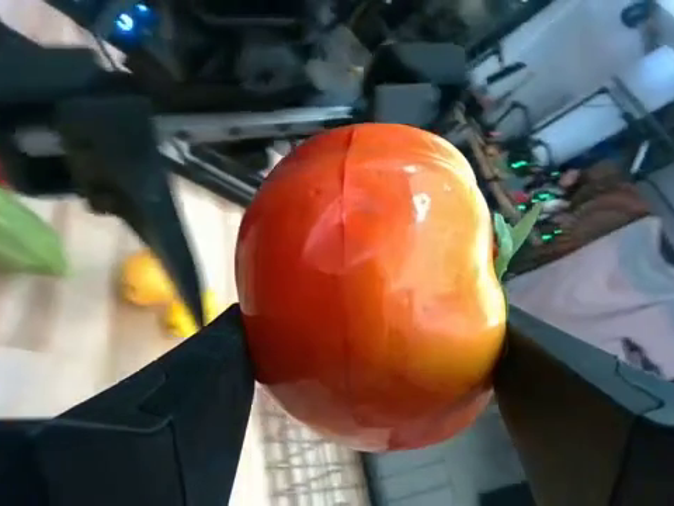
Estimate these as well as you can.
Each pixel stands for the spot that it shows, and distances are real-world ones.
Input: Can you measure the point at (x=670, y=284) to the point at (x=228, y=117)? Tell me briefly.
Output: Looks like 4.127 m.
Input: Can you measure the point at (x=567, y=294) to the point at (x=541, y=419)? Tell me briefly.
Output: Looks like 4.173 m.
Input: Can you measure the point at (x=84, y=287) to the point at (x=405, y=366)? Tell me briefly.
Output: Looks like 0.435 m.
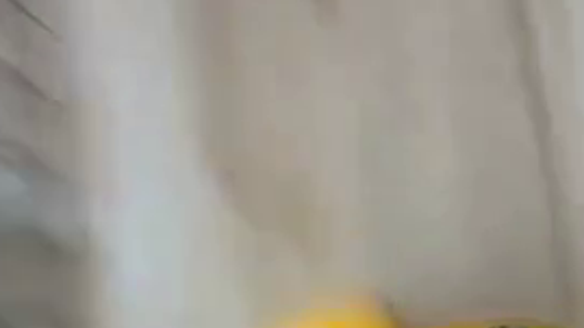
Input: Can you measure the point at (x=376, y=40) to the point at (x=131, y=107)? Tell me briefly.
Output: Looks like 0.099 m.
Input: Can you measure the point at (x=218, y=285) to the point at (x=22, y=83)? Tell me briefly.
Output: Looks like 0.119 m.
Input: Can you measure the point at (x=389, y=118) to the point at (x=105, y=263)? Tell me briefly.
Output: Looks like 0.123 m.
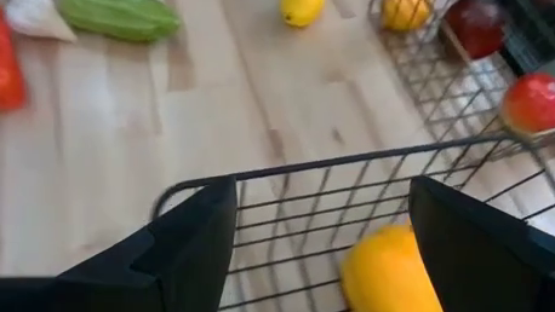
Input: Can you measure the point at (x=405, y=85) to the point at (x=90, y=29)? Tell me briefly.
Output: Looks like 0.354 m.
Input: Can you measure the point at (x=1, y=263) to the point at (x=492, y=111)? Tell me briefly.
Output: Looks like 0.515 m.
Input: Can you measure the point at (x=478, y=38) to the point at (x=335, y=259)? Tell me briefly.
Output: Looks like 0.307 m.
